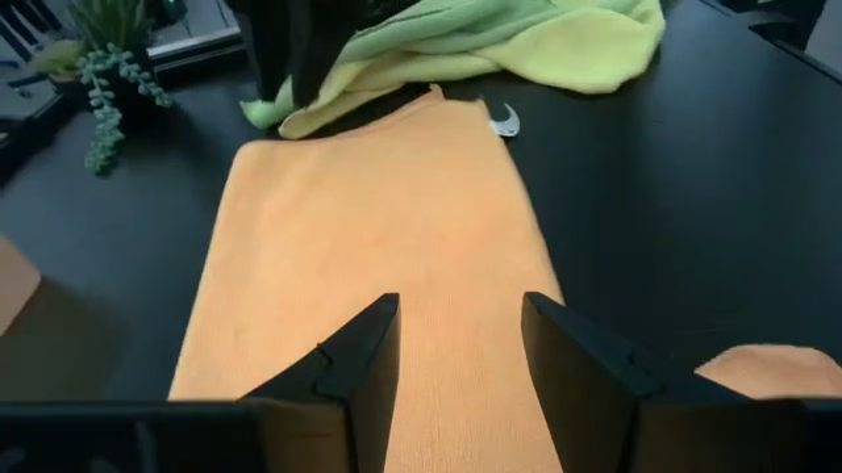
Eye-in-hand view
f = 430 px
Whether the orange towel at pixel column 370, row 212 is to the gripper's right. Reply YES or NO. NO.
Along the gripper's pointing direction, would the orange towel at pixel column 370, row 212 lie beyond a 8 centimetres advance? Reply YES or NO. YES.
